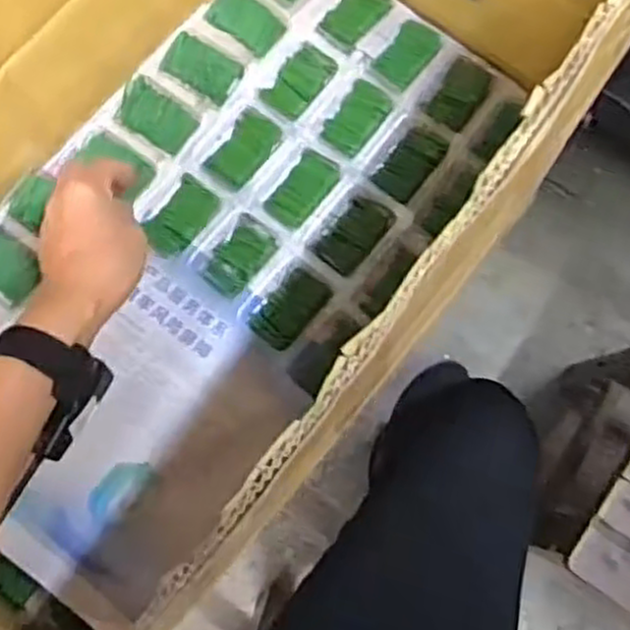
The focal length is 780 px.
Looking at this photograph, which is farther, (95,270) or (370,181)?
(370,181)

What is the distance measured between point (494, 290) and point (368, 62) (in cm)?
54.1

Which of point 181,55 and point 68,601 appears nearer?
point 68,601

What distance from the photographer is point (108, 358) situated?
625 millimetres

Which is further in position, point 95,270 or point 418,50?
point 418,50

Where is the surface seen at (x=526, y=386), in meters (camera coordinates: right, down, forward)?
(0.309, 0.104, 1.132)

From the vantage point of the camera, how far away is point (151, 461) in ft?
1.984

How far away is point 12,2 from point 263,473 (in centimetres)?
36.9

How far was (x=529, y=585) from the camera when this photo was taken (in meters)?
1.070

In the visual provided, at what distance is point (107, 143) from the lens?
2.145 ft

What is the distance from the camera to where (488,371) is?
1.136 metres

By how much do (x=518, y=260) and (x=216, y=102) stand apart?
0.611 metres

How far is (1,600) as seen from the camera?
0.610 metres

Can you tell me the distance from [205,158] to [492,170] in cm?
34.7

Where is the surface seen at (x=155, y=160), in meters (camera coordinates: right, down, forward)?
(-0.132, -0.130, 0.661)

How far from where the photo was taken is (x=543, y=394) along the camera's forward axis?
1.120 m

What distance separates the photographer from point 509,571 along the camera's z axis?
1.950ft

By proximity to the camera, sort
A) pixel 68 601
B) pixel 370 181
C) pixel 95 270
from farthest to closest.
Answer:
pixel 370 181, pixel 68 601, pixel 95 270

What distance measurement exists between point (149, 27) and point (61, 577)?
44.2cm

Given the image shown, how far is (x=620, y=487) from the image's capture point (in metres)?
0.621

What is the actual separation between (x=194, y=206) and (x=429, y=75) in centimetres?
23.2

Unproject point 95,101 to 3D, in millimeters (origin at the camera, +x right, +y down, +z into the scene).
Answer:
(-182, -179, 662)

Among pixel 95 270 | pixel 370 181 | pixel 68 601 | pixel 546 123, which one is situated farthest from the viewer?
pixel 370 181
